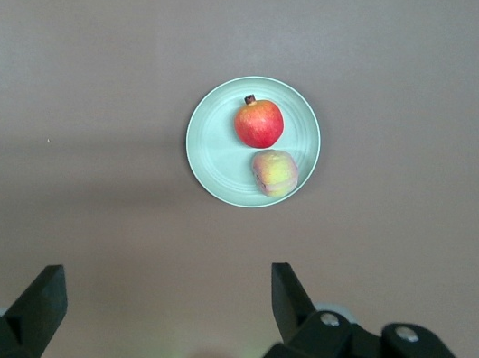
**Which is wider when you consider the real objects, the red fruit near column 258, row 123 or the green plate near column 219, row 159?**
green plate

**Does the apple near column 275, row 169 measure over 4 centimetres across? Return a boolean.**
true

